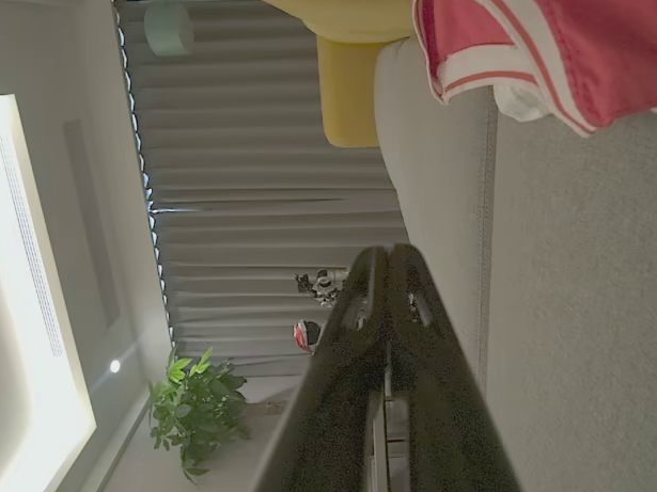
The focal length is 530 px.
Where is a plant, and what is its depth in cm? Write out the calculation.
Position in the image: (196, 406)
Edges: (166, 373), (225, 442)
Span in pixels = sqrt((225 - 166)^2 + (442 - 373)^2) = 91 px
True span: about 61.4 cm
Distance from the camera = focal length * true span / span in pixels = 530 * 61.4 / 91 = 357.6 cm
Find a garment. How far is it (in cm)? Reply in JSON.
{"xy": [551, 5], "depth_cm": 19.5}
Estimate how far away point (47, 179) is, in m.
3.257
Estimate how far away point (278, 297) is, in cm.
427.8
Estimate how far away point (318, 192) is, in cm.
406.3
